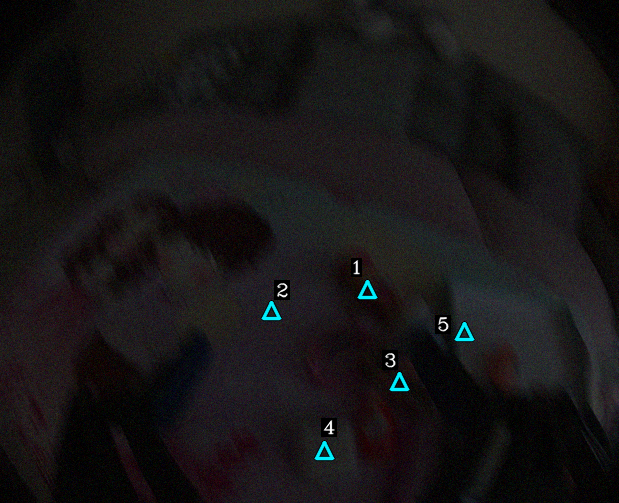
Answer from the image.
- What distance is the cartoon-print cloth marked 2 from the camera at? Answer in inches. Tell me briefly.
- Close to 8.5 inches.
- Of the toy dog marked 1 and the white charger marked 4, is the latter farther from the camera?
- no
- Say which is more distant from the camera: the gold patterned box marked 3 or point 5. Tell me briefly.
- It's point 5.
